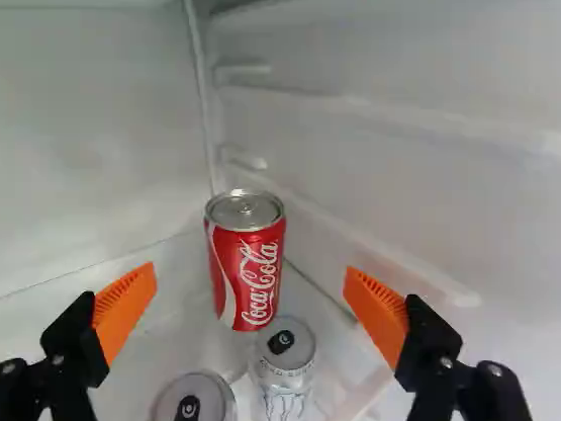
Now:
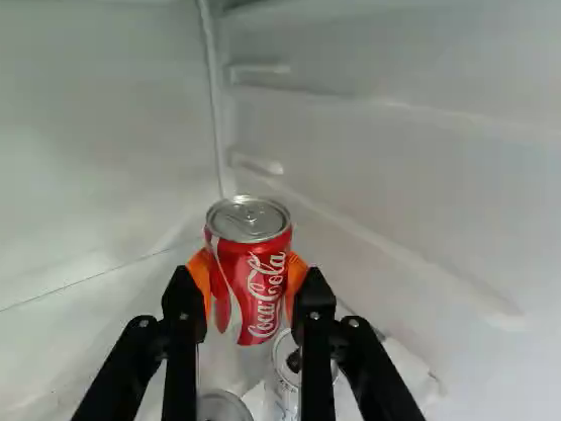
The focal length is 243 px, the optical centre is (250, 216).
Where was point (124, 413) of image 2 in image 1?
on the gripper
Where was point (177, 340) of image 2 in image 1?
on the gripper
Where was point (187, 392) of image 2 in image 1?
on the gripper
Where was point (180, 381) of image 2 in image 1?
on the gripper
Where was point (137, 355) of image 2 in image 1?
on the gripper
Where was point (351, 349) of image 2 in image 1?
on the gripper
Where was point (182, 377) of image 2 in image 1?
on the gripper
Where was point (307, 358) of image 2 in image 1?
on the gripper
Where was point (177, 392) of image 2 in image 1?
on the gripper
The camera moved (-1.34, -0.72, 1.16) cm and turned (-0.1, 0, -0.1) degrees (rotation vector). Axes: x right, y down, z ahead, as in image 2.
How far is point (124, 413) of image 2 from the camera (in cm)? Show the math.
Same point in image 1: it moves with the camera, so can't triangulate
Depth ≈ 9.5 cm
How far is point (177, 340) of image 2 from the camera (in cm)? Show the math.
Same point in image 1: it moves with the camera, so can't triangulate
Depth ≈ 11.4 cm
